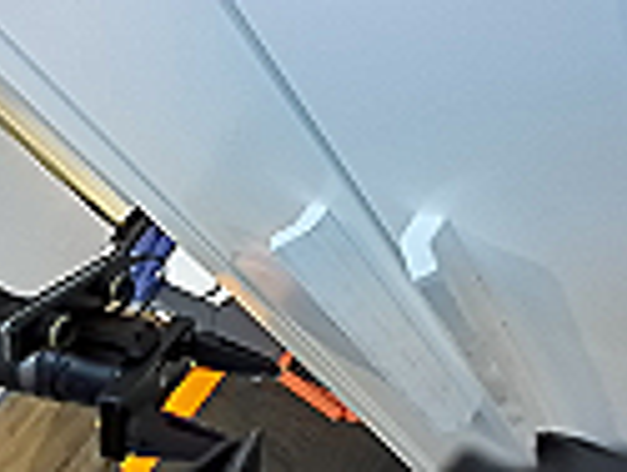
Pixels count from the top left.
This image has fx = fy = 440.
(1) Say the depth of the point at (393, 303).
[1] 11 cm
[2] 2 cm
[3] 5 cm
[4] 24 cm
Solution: [4]
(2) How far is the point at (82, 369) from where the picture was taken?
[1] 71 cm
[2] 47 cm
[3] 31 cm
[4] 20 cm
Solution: [3]
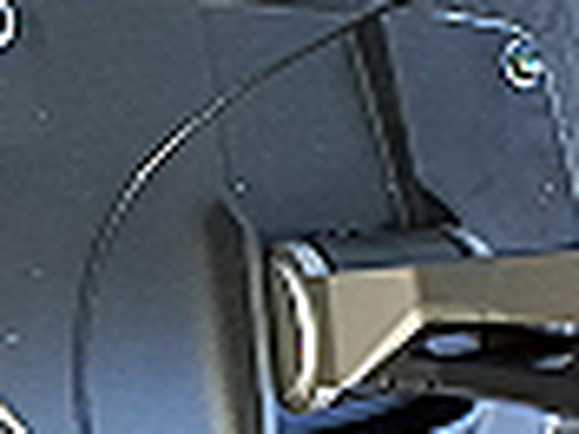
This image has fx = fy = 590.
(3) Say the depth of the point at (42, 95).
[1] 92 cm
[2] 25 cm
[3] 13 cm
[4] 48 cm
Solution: [4]
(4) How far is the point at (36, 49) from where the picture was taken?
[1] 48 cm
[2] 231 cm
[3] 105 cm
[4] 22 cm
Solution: [1]
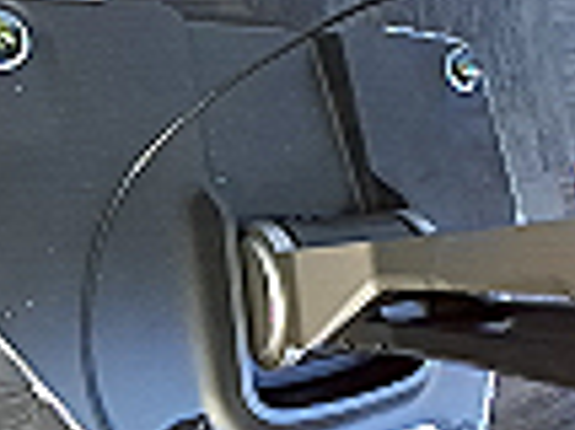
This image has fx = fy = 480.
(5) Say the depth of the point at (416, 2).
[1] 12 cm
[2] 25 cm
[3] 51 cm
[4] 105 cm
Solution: [4]
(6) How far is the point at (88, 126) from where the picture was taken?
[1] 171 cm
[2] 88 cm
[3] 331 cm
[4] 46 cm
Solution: [4]
